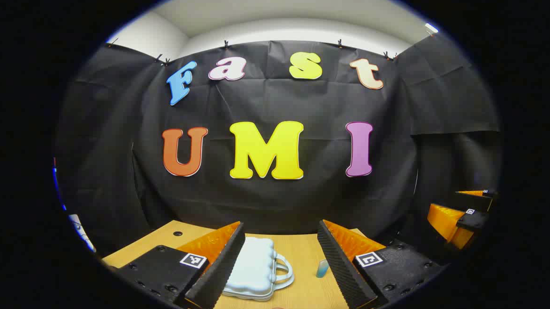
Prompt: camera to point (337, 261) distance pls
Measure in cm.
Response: It's 6.4 cm away.

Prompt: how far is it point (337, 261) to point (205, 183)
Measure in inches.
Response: Approximately 28.6 in.

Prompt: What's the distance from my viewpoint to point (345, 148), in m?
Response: It's about 0.650 m away.

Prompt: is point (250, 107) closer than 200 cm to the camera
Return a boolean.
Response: True

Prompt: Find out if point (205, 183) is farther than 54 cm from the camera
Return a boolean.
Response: True

